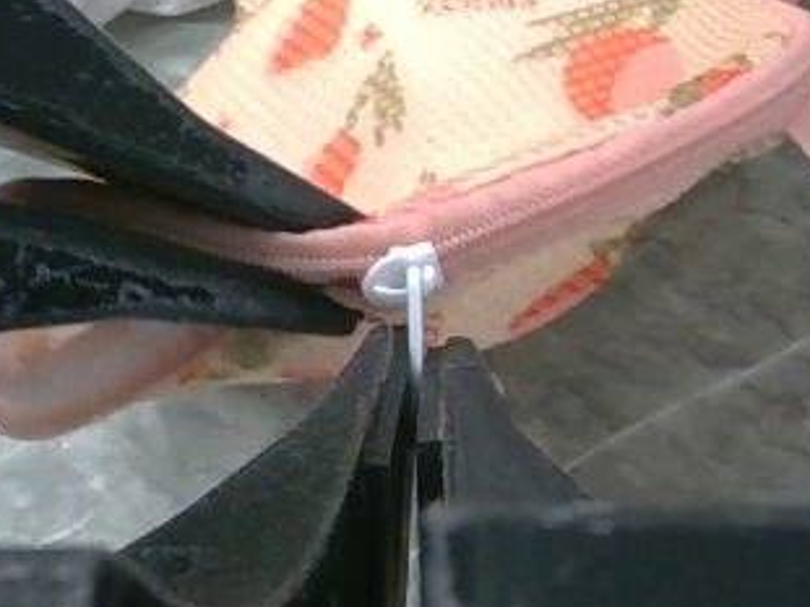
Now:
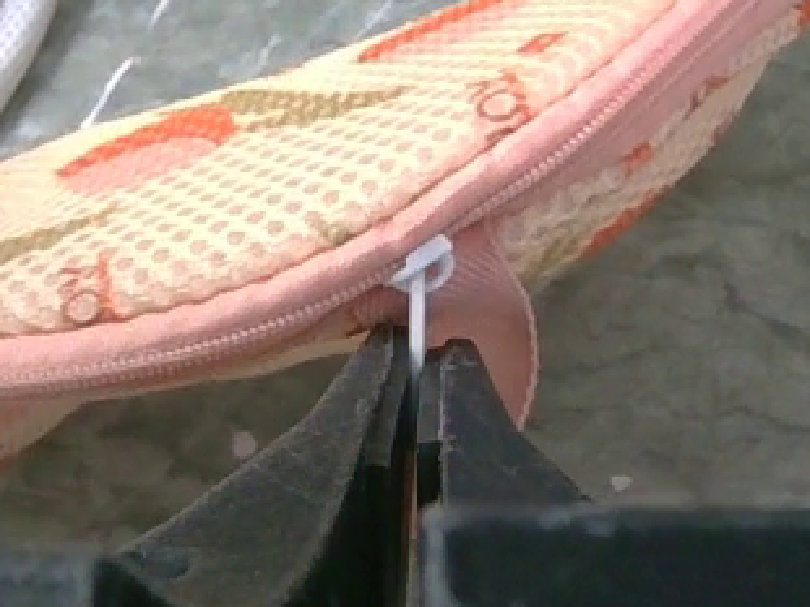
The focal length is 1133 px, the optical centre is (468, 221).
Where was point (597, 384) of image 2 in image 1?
out of view
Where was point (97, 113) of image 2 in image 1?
out of view
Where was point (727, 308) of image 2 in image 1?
out of view
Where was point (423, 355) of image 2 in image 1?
on the gripper
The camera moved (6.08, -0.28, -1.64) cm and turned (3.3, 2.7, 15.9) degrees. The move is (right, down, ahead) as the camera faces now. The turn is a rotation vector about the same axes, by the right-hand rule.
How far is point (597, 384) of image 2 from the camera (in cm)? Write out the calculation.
Match in image 1: out of view, so can't triangulate
Depth ≈ 25.5 cm
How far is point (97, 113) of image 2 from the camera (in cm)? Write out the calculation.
Match in image 1: out of view, so can't triangulate
Depth ≈ 36.5 cm
